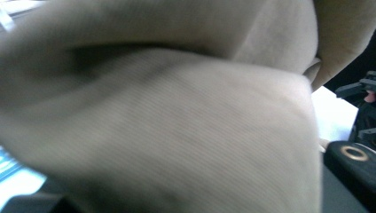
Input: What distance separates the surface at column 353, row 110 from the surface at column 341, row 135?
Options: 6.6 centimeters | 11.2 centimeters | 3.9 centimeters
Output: 11.2 centimeters
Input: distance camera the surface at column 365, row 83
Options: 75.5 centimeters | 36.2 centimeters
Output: 36.2 centimeters
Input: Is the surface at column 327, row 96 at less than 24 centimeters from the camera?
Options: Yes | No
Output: No
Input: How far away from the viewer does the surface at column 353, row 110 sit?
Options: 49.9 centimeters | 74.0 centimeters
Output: 49.9 centimeters
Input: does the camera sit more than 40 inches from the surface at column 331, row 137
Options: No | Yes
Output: No
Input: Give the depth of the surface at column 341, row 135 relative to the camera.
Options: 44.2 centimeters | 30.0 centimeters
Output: 44.2 centimeters
